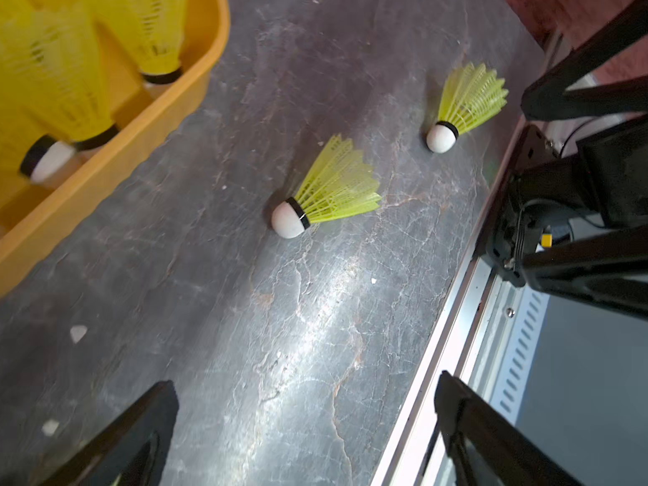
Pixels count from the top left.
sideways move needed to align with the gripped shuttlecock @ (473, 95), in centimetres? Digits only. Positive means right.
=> 16.5
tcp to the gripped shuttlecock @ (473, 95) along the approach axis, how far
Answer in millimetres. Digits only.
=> 242
